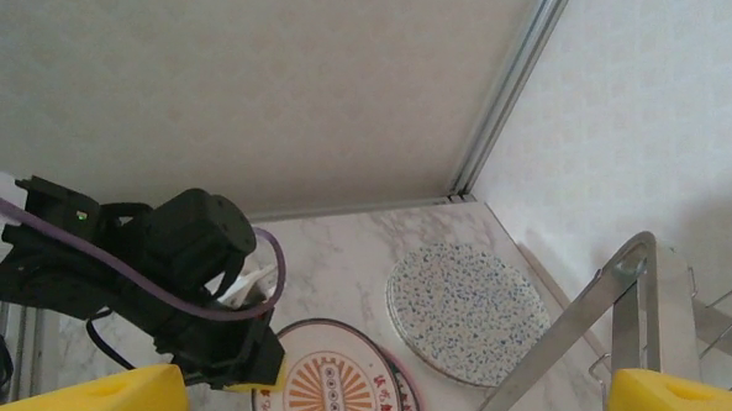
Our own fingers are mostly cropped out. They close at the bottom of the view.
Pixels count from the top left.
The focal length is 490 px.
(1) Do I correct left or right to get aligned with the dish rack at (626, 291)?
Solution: Right.
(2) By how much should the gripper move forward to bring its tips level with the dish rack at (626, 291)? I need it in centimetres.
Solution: Roughly 20.6 centimetres.
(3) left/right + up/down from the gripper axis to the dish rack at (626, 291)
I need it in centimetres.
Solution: Right by 15.5 centimetres, then down by 12.0 centimetres.
